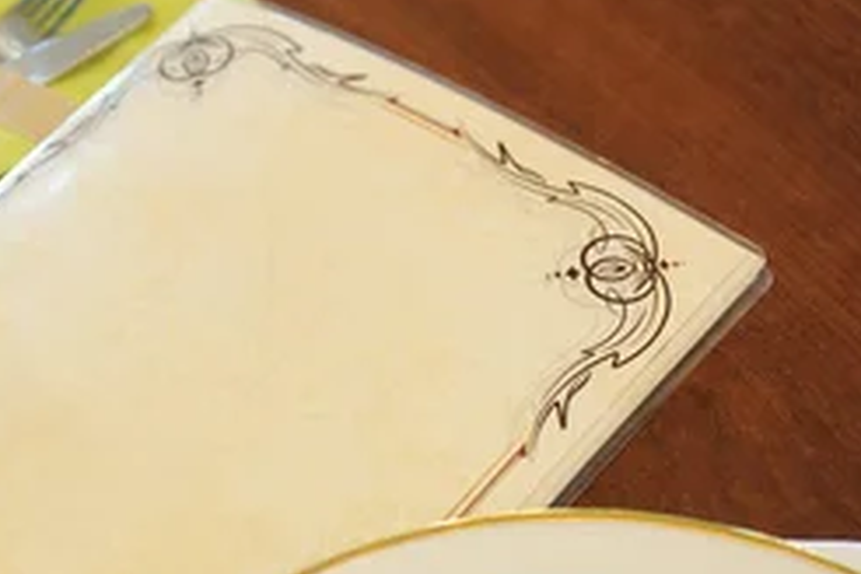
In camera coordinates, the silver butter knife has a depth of 87.6 cm.
